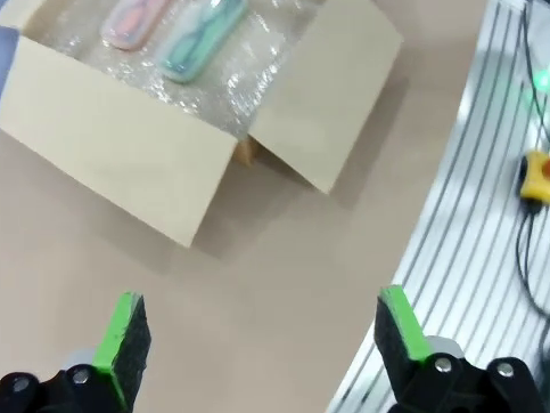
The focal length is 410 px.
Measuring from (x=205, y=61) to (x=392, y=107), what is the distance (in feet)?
0.84

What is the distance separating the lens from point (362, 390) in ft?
1.96

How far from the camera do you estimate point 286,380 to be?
464 millimetres

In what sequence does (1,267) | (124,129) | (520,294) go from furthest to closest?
1. (520,294)
2. (1,267)
3. (124,129)

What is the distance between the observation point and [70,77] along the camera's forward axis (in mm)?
443

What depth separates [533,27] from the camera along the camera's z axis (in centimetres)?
69.9

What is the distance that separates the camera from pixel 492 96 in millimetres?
683

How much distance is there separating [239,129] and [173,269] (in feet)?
0.63

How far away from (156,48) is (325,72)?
256mm

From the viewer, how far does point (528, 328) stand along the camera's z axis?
2.002 feet

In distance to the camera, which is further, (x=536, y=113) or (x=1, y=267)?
(x=536, y=113)

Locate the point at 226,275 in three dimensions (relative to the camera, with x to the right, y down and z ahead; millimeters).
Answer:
(-58, 83, 488)

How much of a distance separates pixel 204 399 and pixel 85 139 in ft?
1.12

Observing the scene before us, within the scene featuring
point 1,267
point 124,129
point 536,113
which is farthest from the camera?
point 536,113

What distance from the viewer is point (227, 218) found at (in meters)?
0.50

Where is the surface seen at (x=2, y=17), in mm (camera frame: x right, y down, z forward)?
(-404, -277, 473)

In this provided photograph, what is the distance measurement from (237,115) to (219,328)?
0.26m

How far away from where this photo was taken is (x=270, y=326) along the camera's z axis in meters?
0.48

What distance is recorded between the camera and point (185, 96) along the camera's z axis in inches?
20.53

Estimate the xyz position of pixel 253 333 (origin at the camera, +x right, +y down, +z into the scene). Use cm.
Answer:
(-2.5, 15.1, 47.5)

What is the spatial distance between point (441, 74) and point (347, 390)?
49.1 centimetres

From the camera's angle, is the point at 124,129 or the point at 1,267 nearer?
the point at 124,129

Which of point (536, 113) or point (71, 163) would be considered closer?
point (71, 163)
